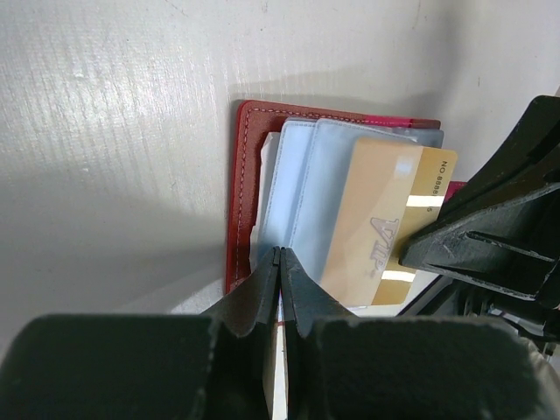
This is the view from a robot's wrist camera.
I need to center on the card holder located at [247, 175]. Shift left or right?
Left, I think.
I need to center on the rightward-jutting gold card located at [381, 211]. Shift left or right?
Right, I think.
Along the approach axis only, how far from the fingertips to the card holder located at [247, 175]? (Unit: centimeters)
Roughly 1.1 cm.
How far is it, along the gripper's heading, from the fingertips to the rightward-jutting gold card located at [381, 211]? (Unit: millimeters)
About 16 mm.
